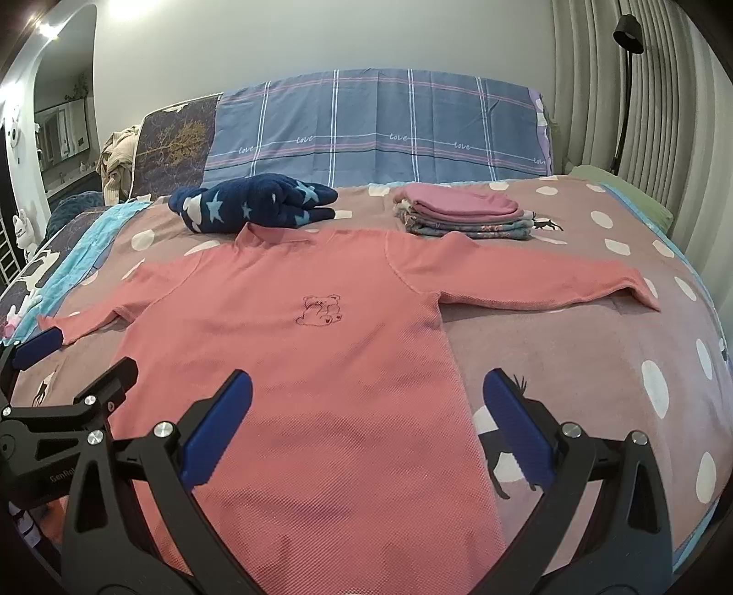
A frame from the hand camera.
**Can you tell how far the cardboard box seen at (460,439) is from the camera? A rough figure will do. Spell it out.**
Can't see any cardboard box.

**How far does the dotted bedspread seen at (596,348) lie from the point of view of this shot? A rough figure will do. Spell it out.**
Twenty-one centimetres.

